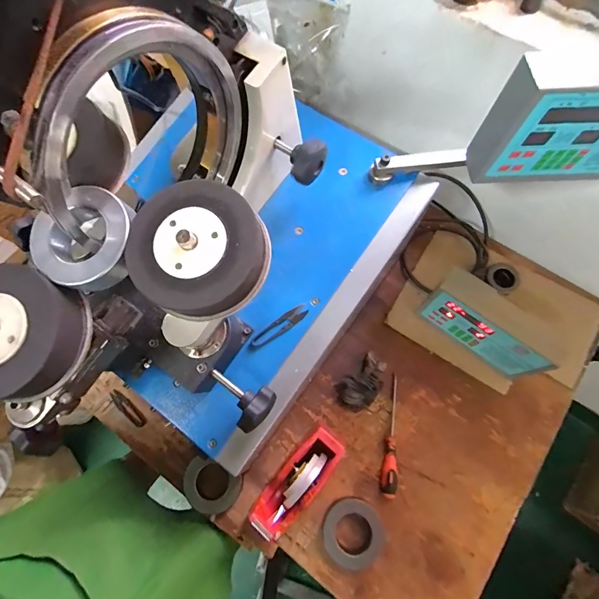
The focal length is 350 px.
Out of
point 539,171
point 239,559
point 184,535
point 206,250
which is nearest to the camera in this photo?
point 206,250

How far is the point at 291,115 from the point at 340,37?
0.304 meters

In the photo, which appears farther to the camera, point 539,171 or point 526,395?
point 526,395

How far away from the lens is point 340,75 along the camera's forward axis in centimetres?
72.1

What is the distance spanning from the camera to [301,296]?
0.542 m

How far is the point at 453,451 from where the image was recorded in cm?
63.5

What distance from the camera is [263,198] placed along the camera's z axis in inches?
21.89

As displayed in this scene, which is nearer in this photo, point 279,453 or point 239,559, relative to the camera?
point 279,453

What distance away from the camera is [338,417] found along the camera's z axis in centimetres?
69.2

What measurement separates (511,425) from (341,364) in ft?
1.144

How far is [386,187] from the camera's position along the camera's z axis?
56.2 cm

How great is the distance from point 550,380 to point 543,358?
16.6cm

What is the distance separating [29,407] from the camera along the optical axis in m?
0.427

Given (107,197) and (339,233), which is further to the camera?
(339,233)

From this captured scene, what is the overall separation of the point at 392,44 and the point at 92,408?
89.8cm

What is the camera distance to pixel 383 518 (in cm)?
63.3

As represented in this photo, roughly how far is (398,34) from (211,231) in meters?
0.526

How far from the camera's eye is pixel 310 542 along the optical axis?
0.623 meters

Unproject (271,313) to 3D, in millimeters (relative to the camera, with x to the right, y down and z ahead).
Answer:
(-44, 22, 539)

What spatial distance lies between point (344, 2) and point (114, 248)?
584mm

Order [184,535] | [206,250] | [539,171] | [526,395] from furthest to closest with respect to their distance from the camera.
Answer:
[526,395]
[184,535]
[539,171]
[206,250]

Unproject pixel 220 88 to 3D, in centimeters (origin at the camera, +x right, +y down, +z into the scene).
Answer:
(-9.2, -24.8, 40.7)

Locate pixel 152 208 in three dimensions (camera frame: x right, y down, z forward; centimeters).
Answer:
(-14.6, -9.1, 34.5)
